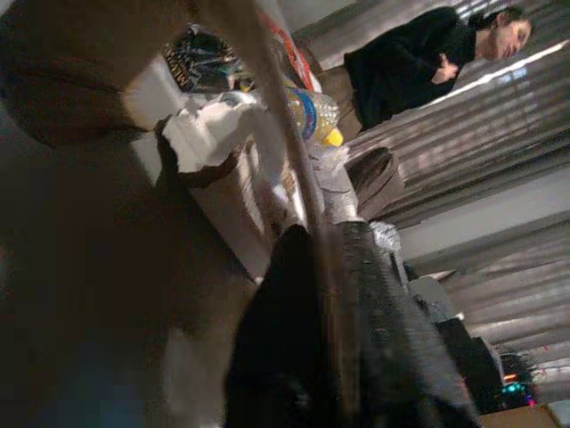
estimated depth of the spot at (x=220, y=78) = 23.6 cm.
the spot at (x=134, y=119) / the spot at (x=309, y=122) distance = 20.7 cm.
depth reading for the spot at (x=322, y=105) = 34.2 cm.
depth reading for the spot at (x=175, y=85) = 20.1 cm.
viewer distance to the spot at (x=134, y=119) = 13.2 cm.
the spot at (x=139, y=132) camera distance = 13.8 cm.
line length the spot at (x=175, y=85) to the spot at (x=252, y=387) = 17.7 cm.
